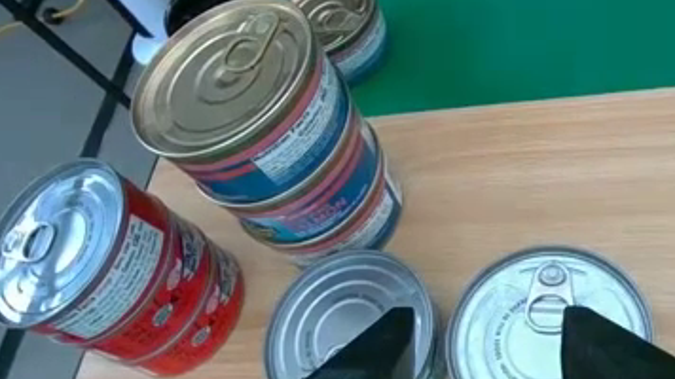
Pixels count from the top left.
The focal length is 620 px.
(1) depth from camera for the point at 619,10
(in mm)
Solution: The point at 619,10 sits 414 millimetres from the camera.
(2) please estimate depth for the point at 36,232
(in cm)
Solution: Seen from the camera, the point at 36,232 lies at a depth of 31.8 centimetres.
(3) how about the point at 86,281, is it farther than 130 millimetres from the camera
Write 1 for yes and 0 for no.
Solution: 1
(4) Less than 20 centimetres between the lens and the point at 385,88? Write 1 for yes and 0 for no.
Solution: 0
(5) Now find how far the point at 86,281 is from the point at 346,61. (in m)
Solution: distance from the point at 346,61 to the point at 86,281 is roughly 0.252 metres
